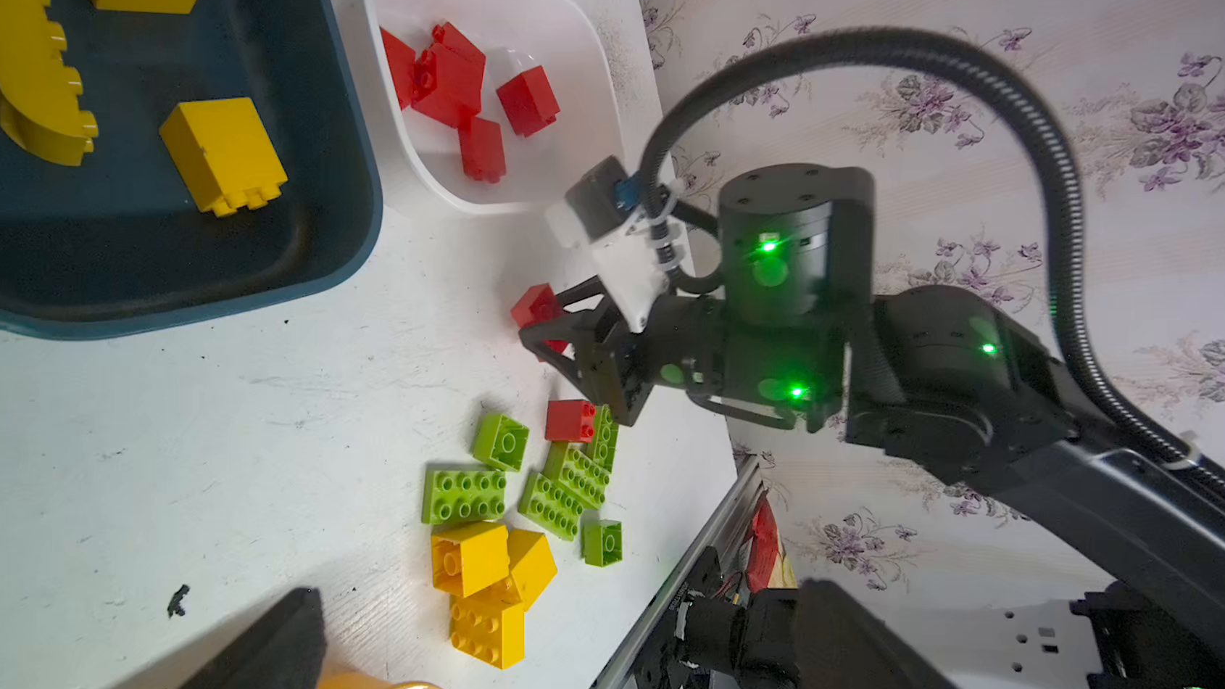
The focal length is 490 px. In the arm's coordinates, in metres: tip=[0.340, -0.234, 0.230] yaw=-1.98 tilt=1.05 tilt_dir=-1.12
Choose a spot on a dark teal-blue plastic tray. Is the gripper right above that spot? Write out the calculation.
Dark teal-blue plastic tray: at (54, 251)
Where the gripper would land: (225, 523)
Gap right in the image ≈ -0.078 m
Gap up in the image ≈ 0.106 m
Image right, in the arm's axes = (cos(yaw), sin(yaw)) = (cos(-1.98), sin(-1.98)) = (-0.398, -0.917)
Image up, in the arm's axes = (-sin(yaw), cos(yaw)) = (0.917, -0.398)
Move = gap right × image right + gap up × image up = -0.078 × (-0.398, -0.917) + 0.106 × (0.917, -0.398) = (0.128, 0.029) m
Target = tip + move = (0.340, -0.234) + (0.128, 0.029) = (0.468, -0.205) m
Distance to move = √(0.128² + 0.029²) = 0.131 m
Lined up (within 0.02 m)? 0.131 ≥ 0.02, so no
